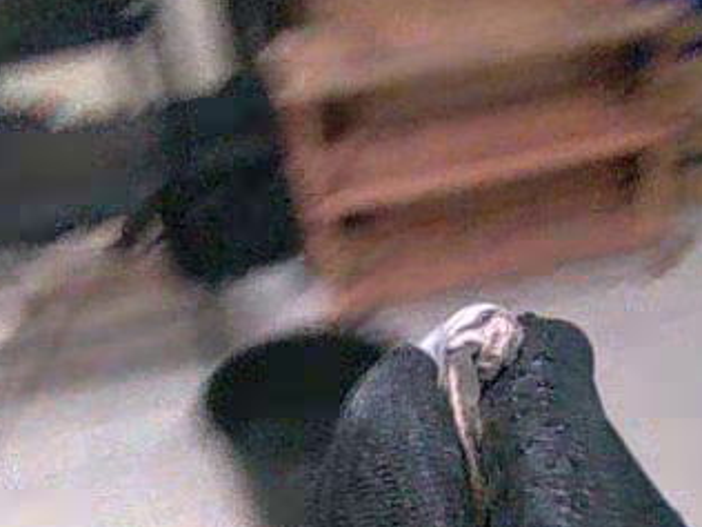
Query: Compute the depth of the small pale scrap near column 469, row 332 in camera coordinates.
1: 17.7 cm 2: 34.2 cm 3: 9.2 cm 4: 4.7 cm
Result: 3
Query: How far is the surface at column 438, row 432 from where the picture was taken?
1: 4.6 cm 2: 2.9 cm 3: 7.3 cm
Result: 3
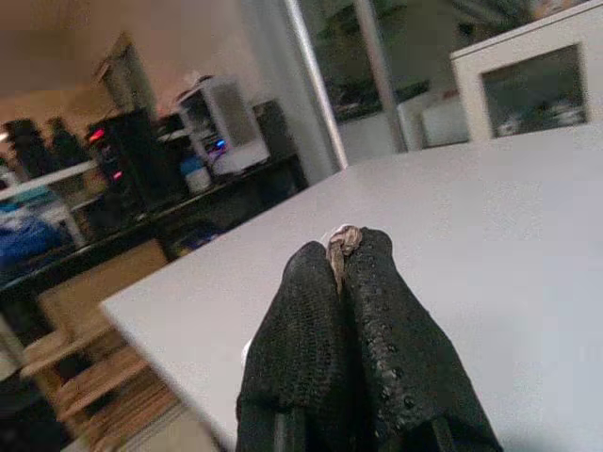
Query: Compute the depth of the small scrap near column 339, row 242 in camera coordinates.
1: 5.5 cm 2: 10.2 cm 3: 2.9 cm
Result: 2
Query: How far is the surface at column 367, row 362 from where the picture was taken?
1: 6.0 cm 2: 3.6 cm 3: 10.0 cm
Result: 1
